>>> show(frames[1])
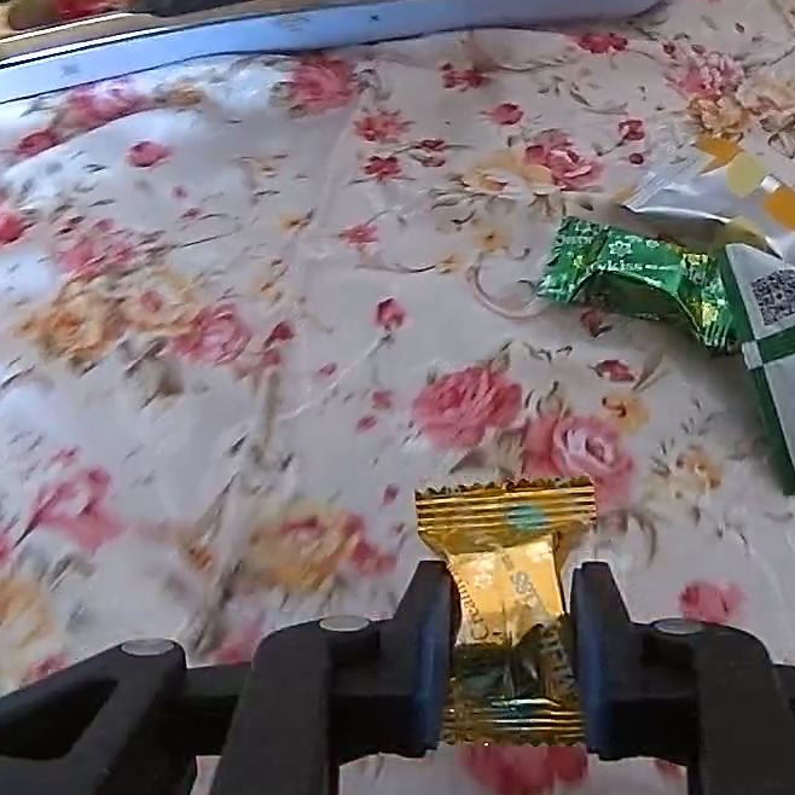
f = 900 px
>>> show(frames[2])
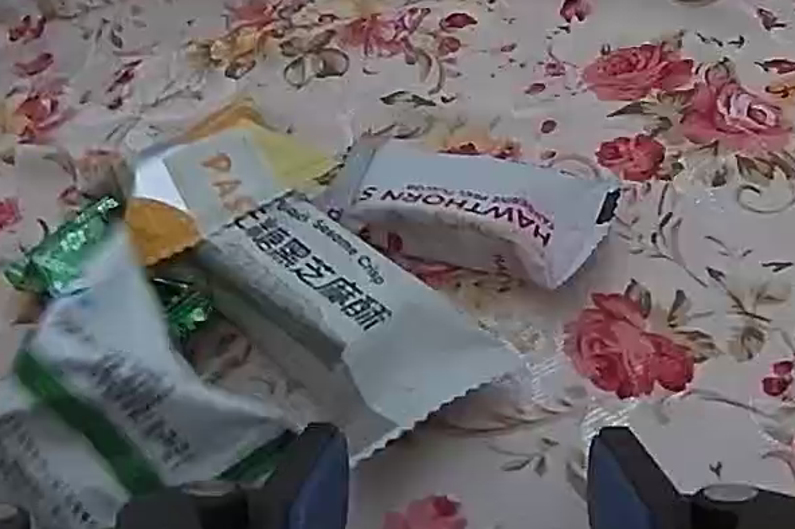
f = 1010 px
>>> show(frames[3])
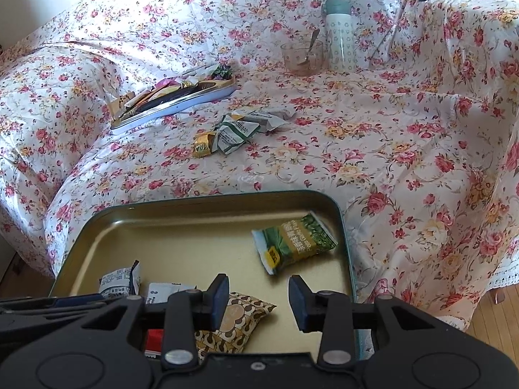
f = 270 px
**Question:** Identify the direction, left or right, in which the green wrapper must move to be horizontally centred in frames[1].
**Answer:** left

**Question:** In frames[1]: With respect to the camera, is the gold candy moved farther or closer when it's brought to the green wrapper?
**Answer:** farther

